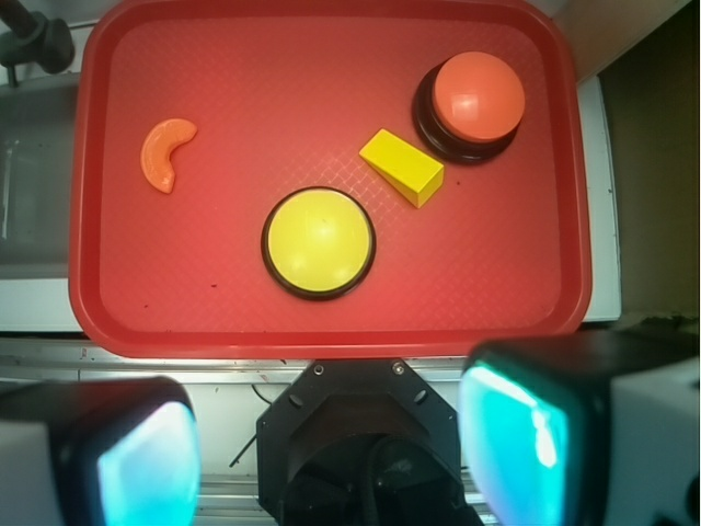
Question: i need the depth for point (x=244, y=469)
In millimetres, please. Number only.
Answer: 281

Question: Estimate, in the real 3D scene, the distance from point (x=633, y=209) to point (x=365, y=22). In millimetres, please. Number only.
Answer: 280

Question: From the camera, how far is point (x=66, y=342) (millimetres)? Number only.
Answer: 279

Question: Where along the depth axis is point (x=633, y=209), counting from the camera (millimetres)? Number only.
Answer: 289

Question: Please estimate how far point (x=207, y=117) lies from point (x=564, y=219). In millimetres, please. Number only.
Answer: 306

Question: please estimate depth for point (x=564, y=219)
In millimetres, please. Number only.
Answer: 292

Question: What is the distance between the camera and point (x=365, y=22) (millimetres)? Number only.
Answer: 300

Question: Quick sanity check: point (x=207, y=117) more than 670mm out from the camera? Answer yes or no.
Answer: No.

